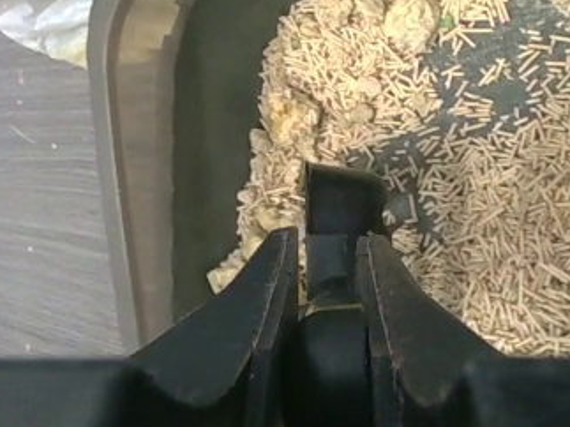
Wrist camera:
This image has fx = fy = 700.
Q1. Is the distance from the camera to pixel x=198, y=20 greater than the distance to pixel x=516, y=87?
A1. Yes

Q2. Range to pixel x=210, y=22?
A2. 27.8 cm

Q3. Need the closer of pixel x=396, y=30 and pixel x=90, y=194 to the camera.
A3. Pixel x=396, y=30

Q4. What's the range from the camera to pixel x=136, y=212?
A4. 25.9 cm

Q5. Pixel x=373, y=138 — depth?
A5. 27.5 cm

